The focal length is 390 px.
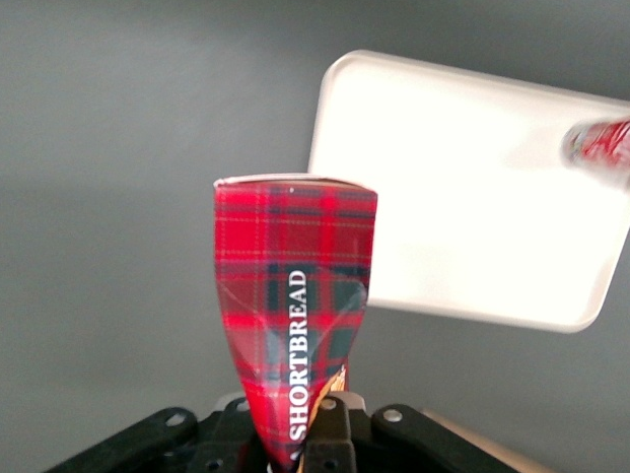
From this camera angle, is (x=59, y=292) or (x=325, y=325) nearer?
(x=325, y=325)

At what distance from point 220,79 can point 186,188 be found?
121 millimetres

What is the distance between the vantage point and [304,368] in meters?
0.097

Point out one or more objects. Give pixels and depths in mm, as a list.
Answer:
- tartan side panel (292, 320): 97 mm

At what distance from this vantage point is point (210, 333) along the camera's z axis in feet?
1.546

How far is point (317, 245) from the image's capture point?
10.0cm

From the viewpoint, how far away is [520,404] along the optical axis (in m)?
0.502

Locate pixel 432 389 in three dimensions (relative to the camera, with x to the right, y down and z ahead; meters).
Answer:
(0.150, 0.195, 0.494)

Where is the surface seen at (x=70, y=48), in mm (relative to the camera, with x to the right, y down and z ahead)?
(-247, -190, 404)

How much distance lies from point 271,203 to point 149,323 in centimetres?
42.7

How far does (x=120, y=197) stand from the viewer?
436mm

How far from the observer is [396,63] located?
0.412 meters

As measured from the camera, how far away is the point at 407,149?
1.412 ft

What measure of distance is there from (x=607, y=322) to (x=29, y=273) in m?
0.695

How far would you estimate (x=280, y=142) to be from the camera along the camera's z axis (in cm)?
42.8

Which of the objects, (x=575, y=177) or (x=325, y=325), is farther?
(x=575, y=177)

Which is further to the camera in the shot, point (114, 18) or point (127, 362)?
point (127, 362)

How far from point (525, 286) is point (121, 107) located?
500mm
